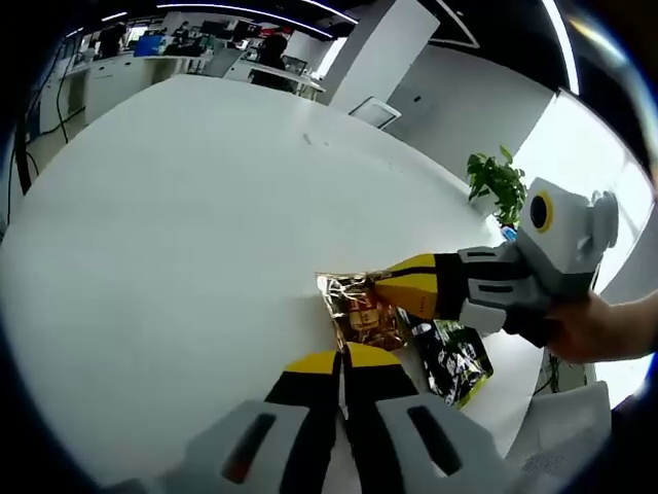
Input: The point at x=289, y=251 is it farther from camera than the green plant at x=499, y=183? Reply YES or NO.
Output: NO.
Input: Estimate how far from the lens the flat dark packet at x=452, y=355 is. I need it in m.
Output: 0.169 meters.
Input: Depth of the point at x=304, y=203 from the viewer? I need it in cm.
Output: 23.5 centimeters.
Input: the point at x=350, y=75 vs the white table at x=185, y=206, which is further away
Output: The point at x=350, y=75.
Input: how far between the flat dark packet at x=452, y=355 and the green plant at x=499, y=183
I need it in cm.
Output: 87.9 centimeters.
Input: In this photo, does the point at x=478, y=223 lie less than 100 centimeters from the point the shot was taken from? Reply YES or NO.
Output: YES.
